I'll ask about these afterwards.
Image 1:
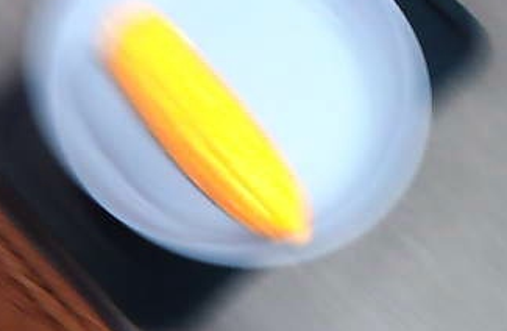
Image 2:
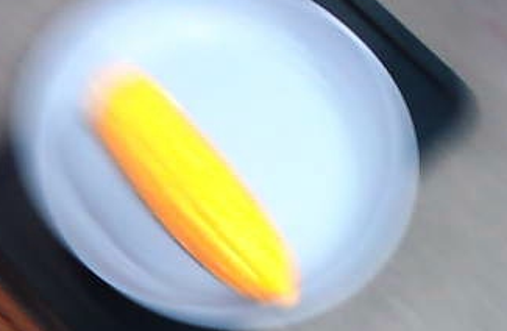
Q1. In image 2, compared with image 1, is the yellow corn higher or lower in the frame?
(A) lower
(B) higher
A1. A

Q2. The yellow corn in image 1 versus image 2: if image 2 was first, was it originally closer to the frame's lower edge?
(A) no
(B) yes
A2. B

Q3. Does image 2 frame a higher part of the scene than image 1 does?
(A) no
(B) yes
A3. B

